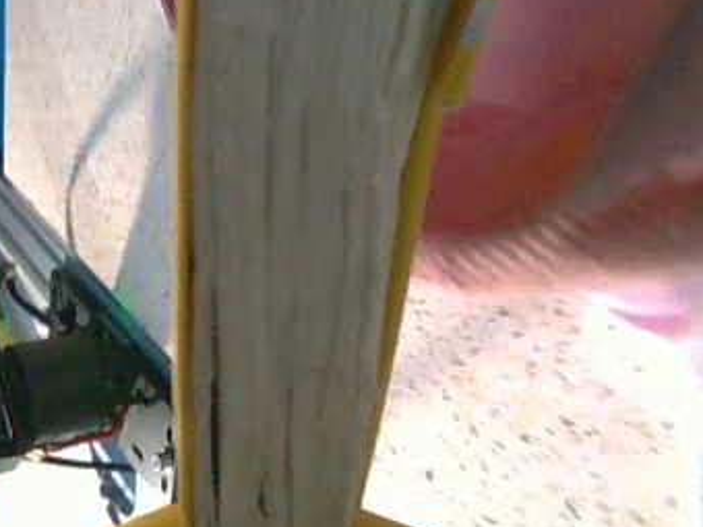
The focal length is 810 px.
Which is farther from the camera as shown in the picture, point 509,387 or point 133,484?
point 133,484

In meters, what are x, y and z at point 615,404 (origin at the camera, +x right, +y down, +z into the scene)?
(0.072, 0.039, 0.235)

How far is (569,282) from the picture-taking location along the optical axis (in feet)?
0.784

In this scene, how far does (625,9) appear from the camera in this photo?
0.202 m

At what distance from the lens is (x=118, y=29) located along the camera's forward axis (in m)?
0.449

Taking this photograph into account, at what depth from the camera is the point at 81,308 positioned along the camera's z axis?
1.737 feet

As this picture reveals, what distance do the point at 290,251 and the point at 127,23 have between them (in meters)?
0.431

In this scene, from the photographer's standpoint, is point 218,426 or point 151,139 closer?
point 218,426

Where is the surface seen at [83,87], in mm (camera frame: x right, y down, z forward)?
(-172, -113, 501)

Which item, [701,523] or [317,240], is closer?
[317,240]

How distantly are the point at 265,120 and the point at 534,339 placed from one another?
218mm

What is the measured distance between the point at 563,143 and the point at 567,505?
108mm

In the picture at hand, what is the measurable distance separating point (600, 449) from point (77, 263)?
40.6 centimetres

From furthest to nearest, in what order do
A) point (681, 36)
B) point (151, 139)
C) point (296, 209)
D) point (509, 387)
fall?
point (151, 139) → point (509, 387) → point (681, 36) → point (296, 209)

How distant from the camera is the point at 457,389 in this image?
0.281 metres

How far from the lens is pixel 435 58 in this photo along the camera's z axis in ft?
0.168

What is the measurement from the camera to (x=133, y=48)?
0.438 meters

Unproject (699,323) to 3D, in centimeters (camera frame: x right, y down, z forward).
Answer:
(8.6, 1.5, 21.3)

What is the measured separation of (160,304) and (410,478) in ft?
0.675

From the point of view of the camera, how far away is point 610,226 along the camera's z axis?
0.226 m

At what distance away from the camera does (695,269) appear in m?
0.212

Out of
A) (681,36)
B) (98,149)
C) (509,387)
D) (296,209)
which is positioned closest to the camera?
(296,209)
